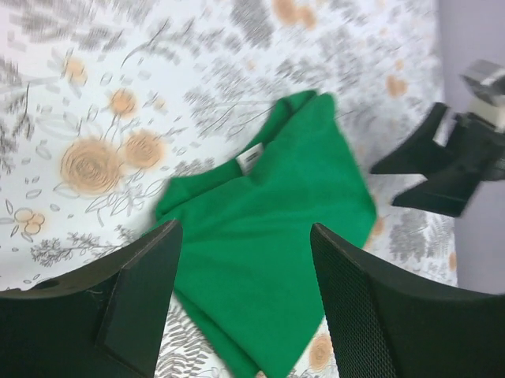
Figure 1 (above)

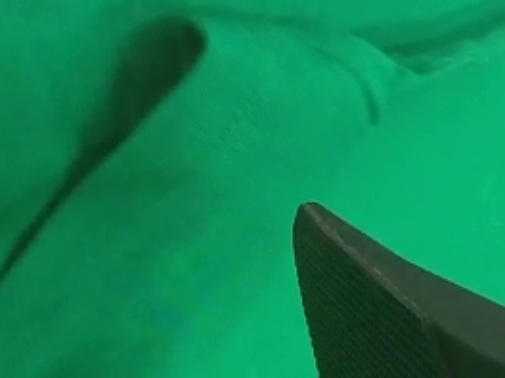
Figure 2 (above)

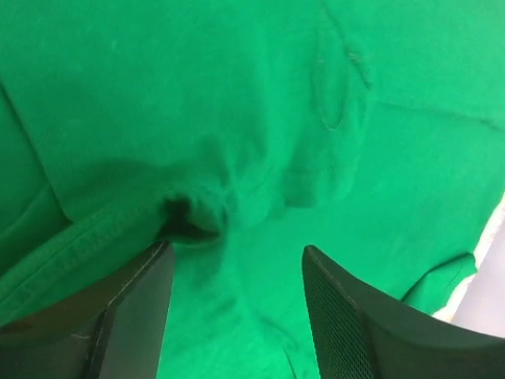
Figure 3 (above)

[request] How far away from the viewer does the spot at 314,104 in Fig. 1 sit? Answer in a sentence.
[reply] The camera is 33.6 cm from the spot at 314,104 in Fig. 1.
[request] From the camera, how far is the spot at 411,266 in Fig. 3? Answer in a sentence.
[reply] The spot at 411,266 in Fig. 3 sits about 42.7 cm away.
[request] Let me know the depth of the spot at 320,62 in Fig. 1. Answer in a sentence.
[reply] It's roughly 39.6 cm from the lens.
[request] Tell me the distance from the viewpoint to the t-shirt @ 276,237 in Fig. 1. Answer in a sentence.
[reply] The t-shirt @ 276,237 in Fig. 1 sits about 30.3 cm away.
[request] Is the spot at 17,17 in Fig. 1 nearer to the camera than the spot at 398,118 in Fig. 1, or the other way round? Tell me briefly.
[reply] Looks like the spot at 17,17 in Fig. 1.
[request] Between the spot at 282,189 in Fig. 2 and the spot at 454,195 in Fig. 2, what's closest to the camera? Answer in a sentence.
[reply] That would be the spot at 282,189 in Fig. 2.
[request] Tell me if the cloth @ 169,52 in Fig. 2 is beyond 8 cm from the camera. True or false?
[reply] true
